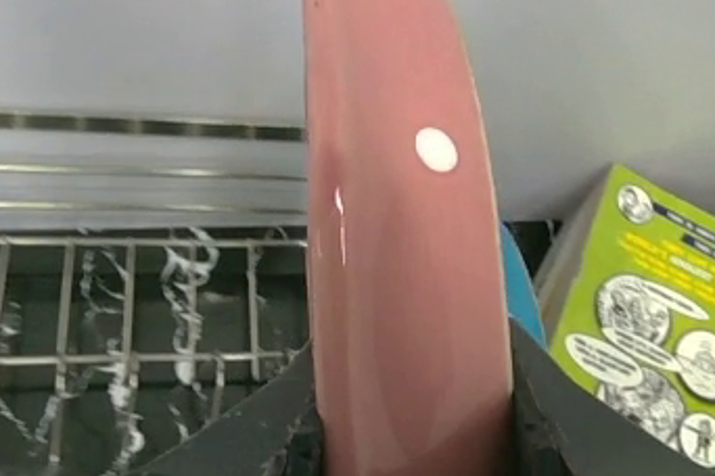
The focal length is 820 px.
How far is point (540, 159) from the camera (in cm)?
44.5
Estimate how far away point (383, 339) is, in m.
0.102
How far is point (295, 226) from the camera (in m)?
0.468
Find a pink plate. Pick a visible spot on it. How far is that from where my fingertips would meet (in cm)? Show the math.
Where the fingertips would meet: at (423, 334), depth ≈ 14.9 cm
Pink plate: at (412, 364), depth ≈ 10.2 cm
Ahead = object depth - fingertip depth = 10.2 - 14.9 = -4.7 cm
Right of the fingertips ≈ -0.1 cm
Down from the fingertips ≈ -0.2 cm
Distance = sqrt(ahead^2 + right^2 + down^2) = sqrt((-4.7)^2 + (-0.1)^2 + (-0.2)^2) = 4.7 cm
